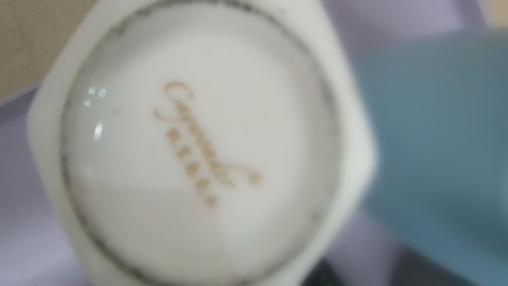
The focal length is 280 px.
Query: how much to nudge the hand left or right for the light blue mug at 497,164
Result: For the light blue mug at 497,164: 2.2 inches to the right.
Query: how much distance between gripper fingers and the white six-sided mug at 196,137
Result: Distance is 2.6 inches.
